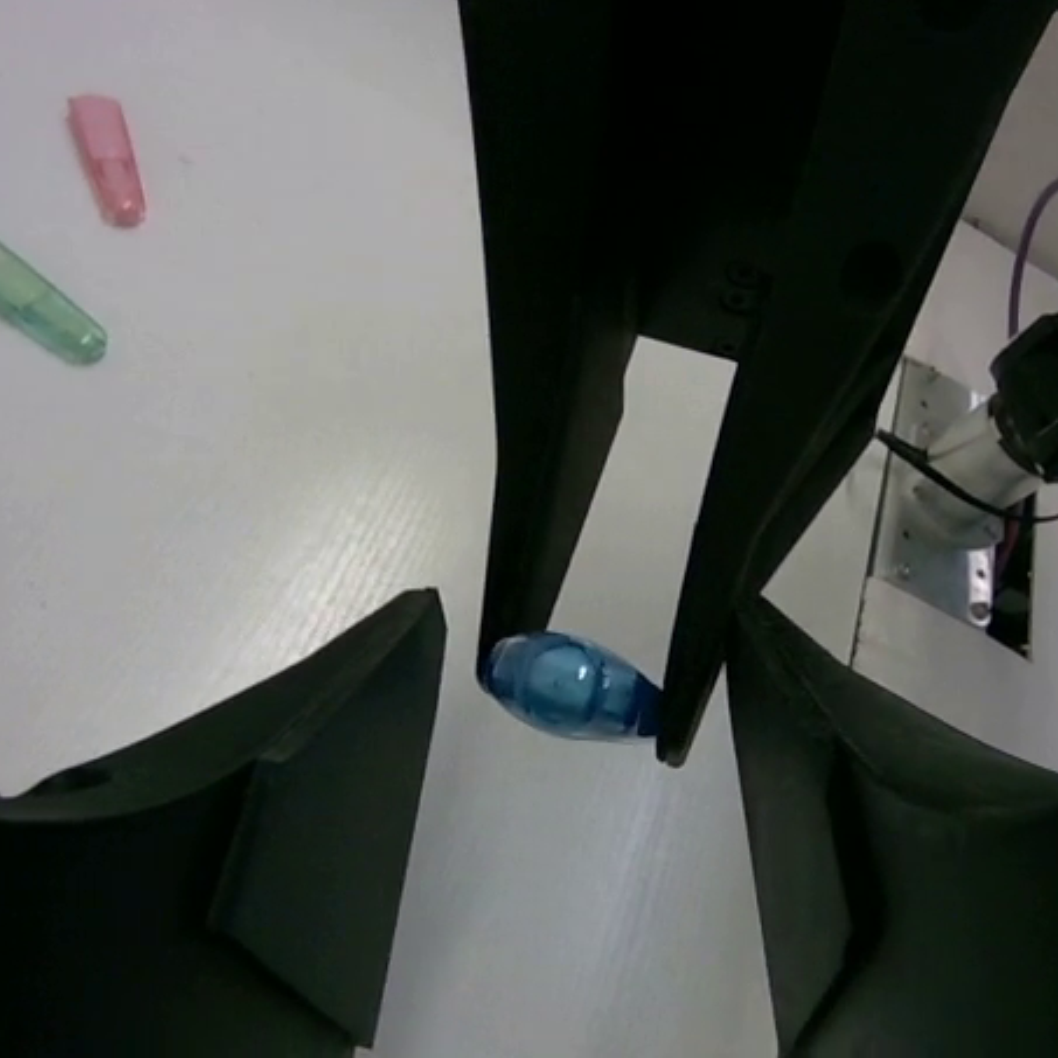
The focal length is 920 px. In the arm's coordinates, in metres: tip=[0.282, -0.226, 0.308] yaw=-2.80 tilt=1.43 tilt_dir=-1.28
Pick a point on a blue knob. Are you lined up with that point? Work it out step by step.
Blue knob: at (573, 690)
Where the gripper would land if it went straight down: (562, 628)
Offset right in the image ≈ -0.008 m
Offset up in the image ≈ -0.023 m
Image right, in the arm's axes = (cos(yaw), sin(yaw)) = (cos(-2.80), sin(-2.80)) = (-0.942, -0.335)
Image up, in the arm's axes = (-sin(yaw), cos(yaw)) = (0.335, -0.942)
Move = offset right × image right + offset up × image up = -0.008 × (-0.942, -0.335) + (-0.023) × (0.335, -0.942) = (0.000, 0.024) m
Goal = tip + move = (0.282, -0.226) + (0.000, 0.024) = (0.282, -0.202) m
Distance to move = √(0.000² + 0.024²) = 0.024 m
Lined up (within 0.02 m)? 0.024 ≥ 0.02, so no
